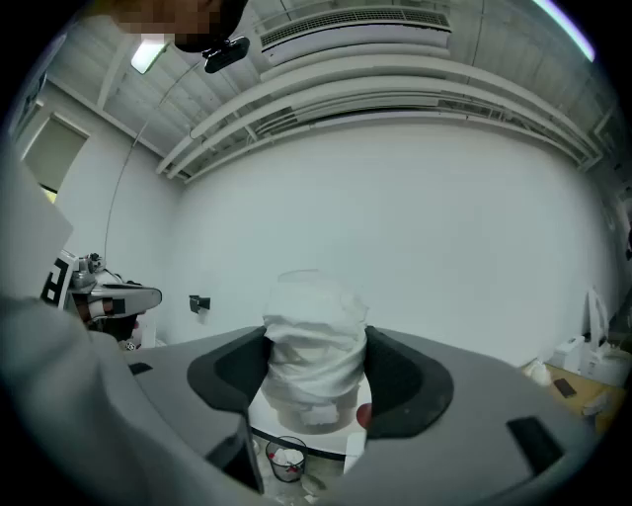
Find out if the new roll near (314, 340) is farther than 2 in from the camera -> Yes.
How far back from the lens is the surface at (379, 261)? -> Approximately 28.3 in.
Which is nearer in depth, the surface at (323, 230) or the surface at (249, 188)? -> The surface at (323, 230).
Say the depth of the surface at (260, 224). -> Approximately 39.7 in.
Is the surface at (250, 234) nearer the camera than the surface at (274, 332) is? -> No.
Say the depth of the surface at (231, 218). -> Approximately 44.4 in.
